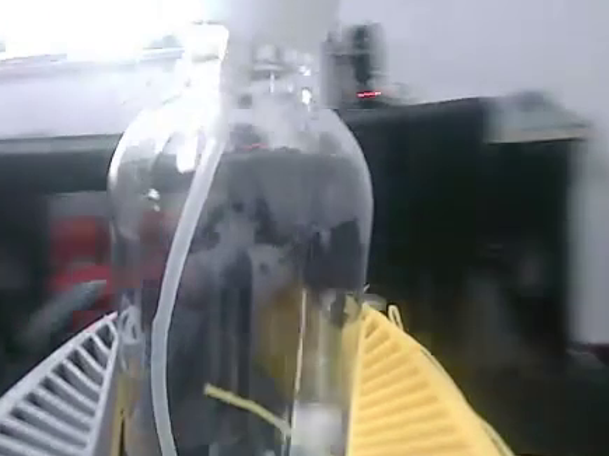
Which one is deeper in the image, the capped bottle at 252,207 or the surface at 27,63? -> The surface at 27,63
I want to know how far the surface at 594,76 is from the camera. Don't use digits. -> One hundred sixty-six centimetres
How far away does the surface at 247,351 sit from the point where this was shot? Don't use digits. -> Ten centimetres
The surface at 548,42 is how far from the camera? Don't use digits. -> One hundred sixty-seven centimetres
